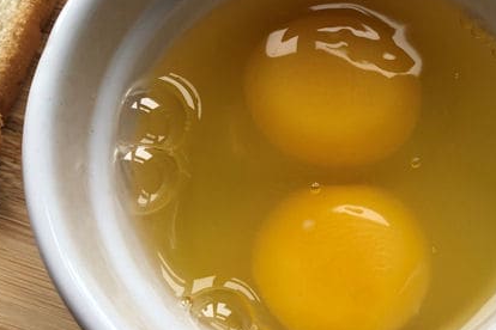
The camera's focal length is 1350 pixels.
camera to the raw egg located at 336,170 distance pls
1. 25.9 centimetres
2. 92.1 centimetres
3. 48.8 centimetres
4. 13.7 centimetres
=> 1
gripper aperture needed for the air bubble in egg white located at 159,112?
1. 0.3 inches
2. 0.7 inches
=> 2
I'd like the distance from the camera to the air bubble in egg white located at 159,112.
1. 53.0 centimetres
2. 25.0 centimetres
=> 2
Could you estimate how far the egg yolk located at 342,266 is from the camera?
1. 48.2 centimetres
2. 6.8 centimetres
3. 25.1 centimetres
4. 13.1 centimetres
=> 3
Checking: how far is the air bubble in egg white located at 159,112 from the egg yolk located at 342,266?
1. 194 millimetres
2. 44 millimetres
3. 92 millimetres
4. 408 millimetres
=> 2
